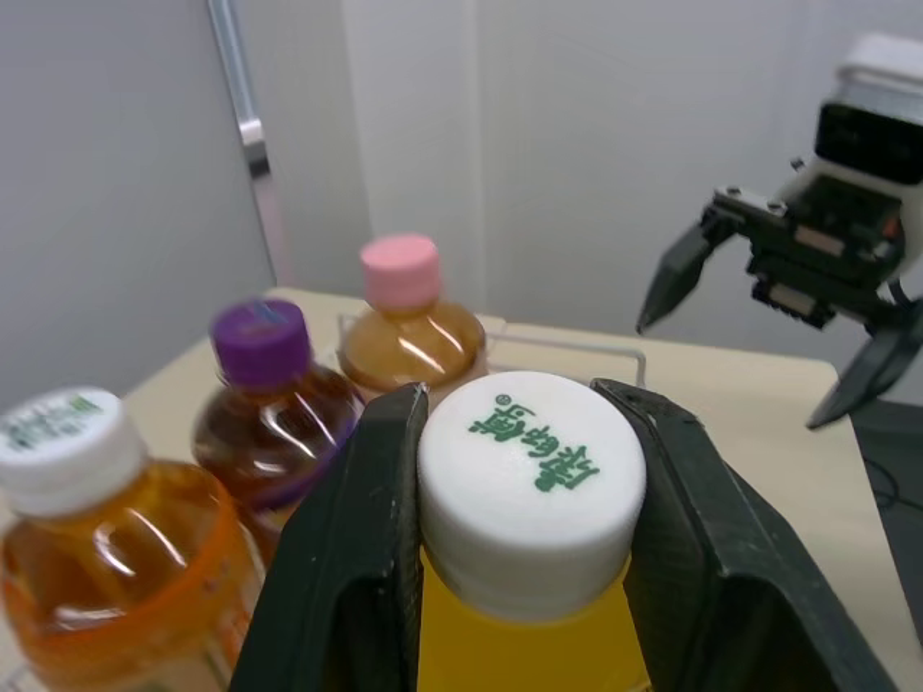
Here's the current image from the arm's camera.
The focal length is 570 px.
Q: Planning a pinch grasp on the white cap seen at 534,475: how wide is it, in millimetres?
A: 28 mm
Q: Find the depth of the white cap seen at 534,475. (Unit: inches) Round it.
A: 3 in
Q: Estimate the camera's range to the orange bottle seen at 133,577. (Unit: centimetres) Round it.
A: 15 cm
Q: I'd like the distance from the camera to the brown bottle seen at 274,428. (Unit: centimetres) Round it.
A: 19 cm
